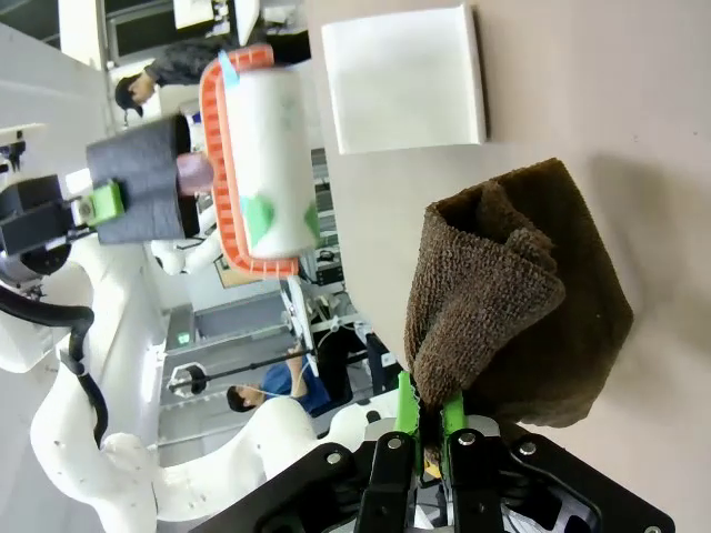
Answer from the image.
How long would a straight line from the lint roller at x=273, y=156 to the brown cloth at x=523, y=301 be? Roughly is fine. Tell me briefly.
Answer: Around 14cm, point to point.
What is the Euclidean distance between point x=554, y=72 and point x=338, y=208? Roughly is fine. Tell me briefly.
Answer: Just about 54cm.
Where along the depth axis is point x=33, y=119, counting from the camera? Roughly is fine. Tell me briefly.
Answer: Somewhere near 259cm.
